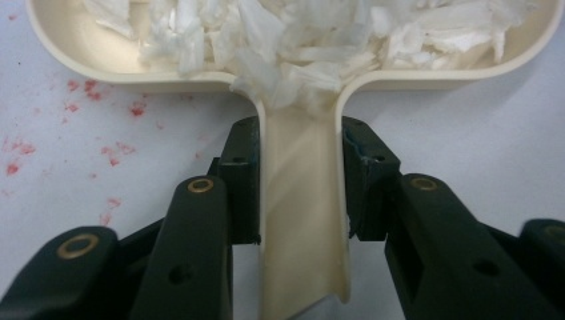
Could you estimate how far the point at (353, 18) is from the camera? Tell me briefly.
Estimated at 93 mm.
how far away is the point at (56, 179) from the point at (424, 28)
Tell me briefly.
About 146 mm, straight-line.
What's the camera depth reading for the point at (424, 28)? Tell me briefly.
Somewhere near 98 mm.
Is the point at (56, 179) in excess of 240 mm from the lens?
No
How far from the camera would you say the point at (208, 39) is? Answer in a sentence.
The depth is 94 mm.
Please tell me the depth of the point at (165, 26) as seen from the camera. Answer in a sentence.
The point at (165, 26) sits about 97 mm away.
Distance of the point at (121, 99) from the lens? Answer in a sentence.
It's roughly 113 mm from the lens.
